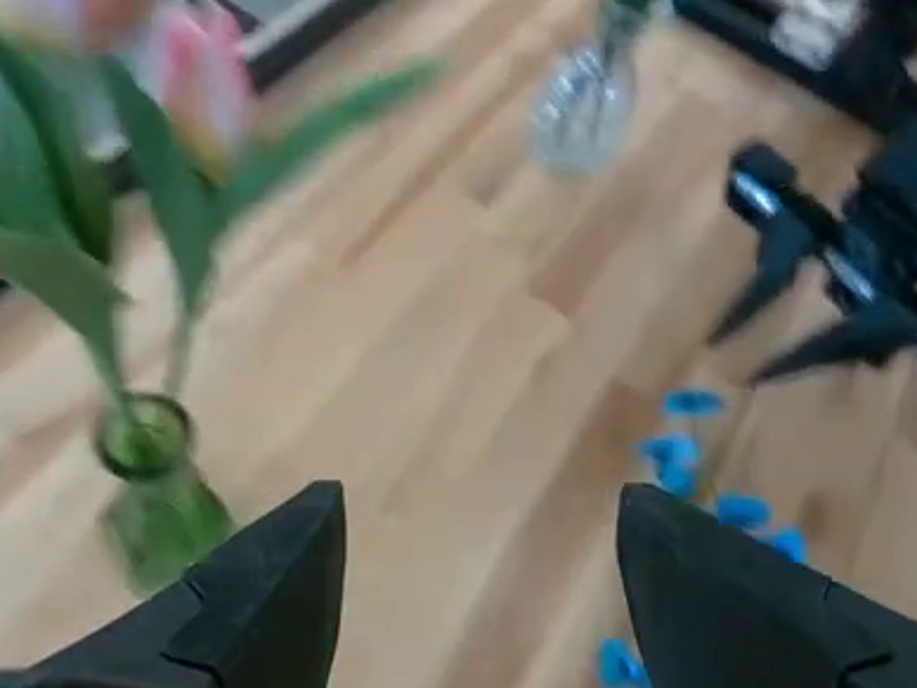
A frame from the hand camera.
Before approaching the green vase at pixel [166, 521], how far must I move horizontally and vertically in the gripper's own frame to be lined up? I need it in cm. Move the gripper 12.2 centimeters left and 11.2 centimeters down.
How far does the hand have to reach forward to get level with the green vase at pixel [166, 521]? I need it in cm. 19.8 centimeters forward.
